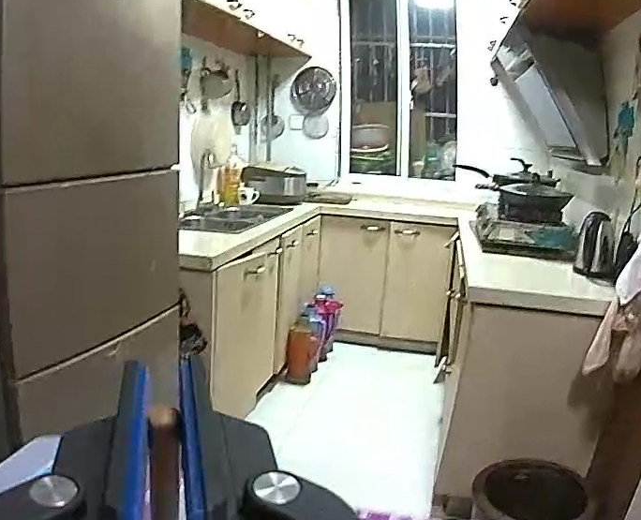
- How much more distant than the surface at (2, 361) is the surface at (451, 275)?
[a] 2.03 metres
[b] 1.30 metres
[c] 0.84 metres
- [a]
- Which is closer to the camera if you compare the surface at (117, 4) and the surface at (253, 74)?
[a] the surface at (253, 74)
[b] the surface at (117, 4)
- [b]
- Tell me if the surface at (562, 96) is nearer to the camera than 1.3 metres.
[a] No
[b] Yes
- [a]
